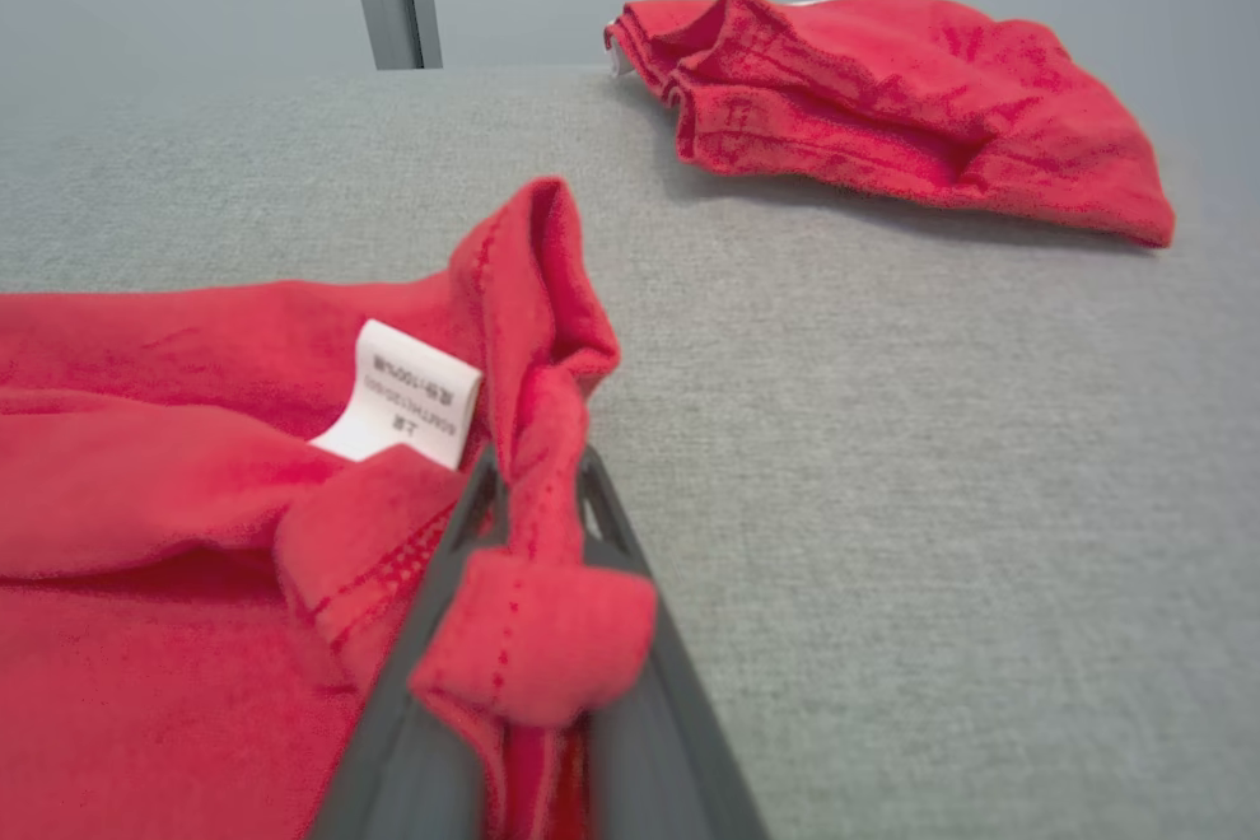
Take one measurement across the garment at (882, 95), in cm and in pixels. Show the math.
Actual size: about 18.8 cm
Edge pixels: (620, 51), (1145, 139)
Size in the image = sqrt((1145 - 620)^2 + (139 - 51)^2) = 532 px
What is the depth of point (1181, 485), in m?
0.139
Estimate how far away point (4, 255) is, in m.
0.202
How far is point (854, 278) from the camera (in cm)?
18.4
